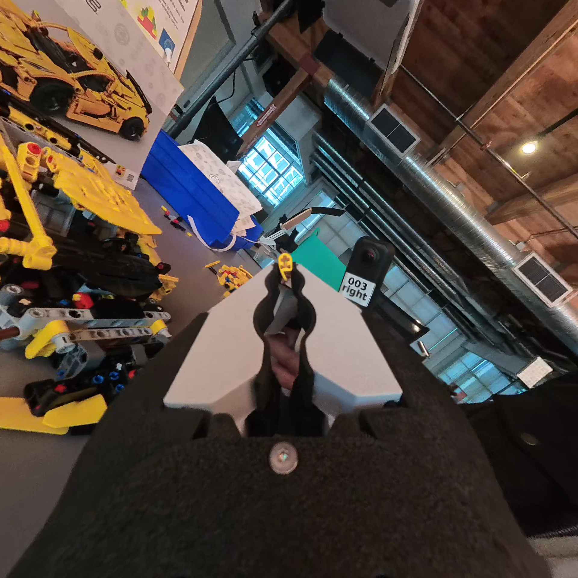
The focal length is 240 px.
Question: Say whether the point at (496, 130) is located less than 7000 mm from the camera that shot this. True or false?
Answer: True

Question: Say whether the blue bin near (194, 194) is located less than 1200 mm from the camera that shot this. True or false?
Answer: True

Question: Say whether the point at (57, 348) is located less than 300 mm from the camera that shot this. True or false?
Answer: True

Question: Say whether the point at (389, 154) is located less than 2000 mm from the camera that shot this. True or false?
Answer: False

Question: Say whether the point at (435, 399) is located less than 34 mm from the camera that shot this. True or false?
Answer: False

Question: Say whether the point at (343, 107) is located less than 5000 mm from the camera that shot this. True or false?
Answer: True

